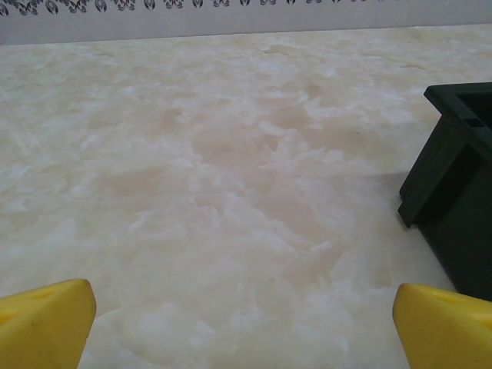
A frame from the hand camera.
gripper advance to level with the black plastic bin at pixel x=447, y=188	75 millimeters
the black plastic bin horizontal offset from tool tip	109 millimeters right
